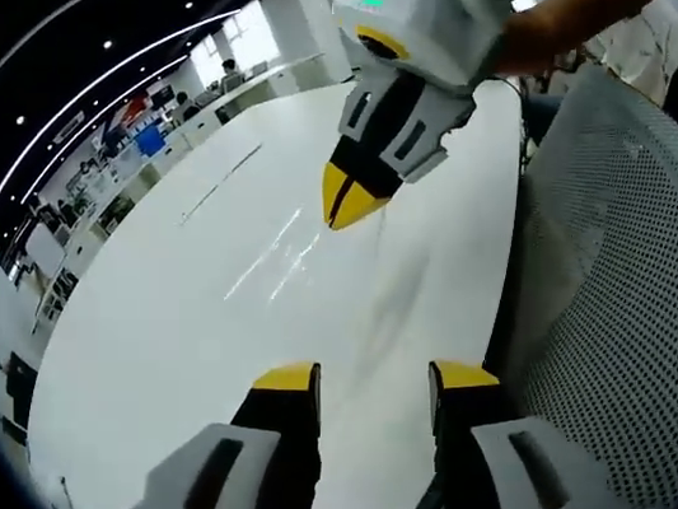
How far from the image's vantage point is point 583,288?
0.116 m

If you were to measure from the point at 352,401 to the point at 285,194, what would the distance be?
325mm

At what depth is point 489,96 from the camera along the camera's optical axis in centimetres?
44.3

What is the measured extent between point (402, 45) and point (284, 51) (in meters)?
4.965

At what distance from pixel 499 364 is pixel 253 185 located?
1.572ft

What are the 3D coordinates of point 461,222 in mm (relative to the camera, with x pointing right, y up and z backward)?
(125, 33, -256)

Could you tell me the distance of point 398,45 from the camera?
86 millimetres

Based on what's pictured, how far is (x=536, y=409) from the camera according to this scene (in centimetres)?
11.0

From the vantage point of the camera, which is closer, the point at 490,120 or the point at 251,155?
the point at 490,120

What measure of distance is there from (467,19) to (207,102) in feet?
14.855

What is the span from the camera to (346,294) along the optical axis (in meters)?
0.251

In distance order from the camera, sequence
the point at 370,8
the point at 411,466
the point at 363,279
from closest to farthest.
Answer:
the point at 370,8 < the point at 411,466 < the point at 363,279

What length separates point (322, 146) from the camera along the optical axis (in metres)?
0.491

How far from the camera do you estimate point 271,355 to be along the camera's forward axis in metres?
0.235

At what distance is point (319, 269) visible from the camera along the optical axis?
0.931 feet

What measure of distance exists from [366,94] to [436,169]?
7.96 inches

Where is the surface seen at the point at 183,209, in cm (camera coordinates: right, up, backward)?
(-37.3, 10.0, -56.1)

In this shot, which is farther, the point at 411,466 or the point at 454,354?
the point at 454,354

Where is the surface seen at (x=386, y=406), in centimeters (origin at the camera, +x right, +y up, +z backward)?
(3.1, -11.1, -17.2)

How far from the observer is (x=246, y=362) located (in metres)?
0.238

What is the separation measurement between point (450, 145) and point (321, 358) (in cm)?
33.9

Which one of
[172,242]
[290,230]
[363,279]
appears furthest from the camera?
[172,242]

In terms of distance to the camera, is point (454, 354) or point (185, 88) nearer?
point (454, 354)
